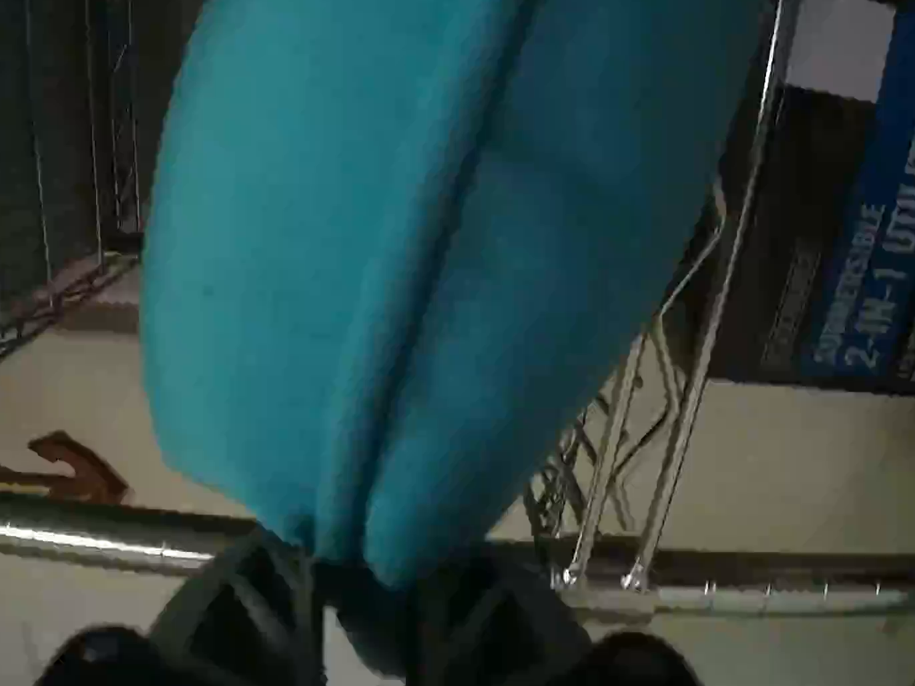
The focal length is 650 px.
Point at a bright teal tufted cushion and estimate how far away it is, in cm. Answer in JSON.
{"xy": [477, 35], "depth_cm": 6.8}
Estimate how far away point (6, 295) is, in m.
0.458
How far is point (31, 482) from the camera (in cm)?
83.0
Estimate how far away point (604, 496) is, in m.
0.216
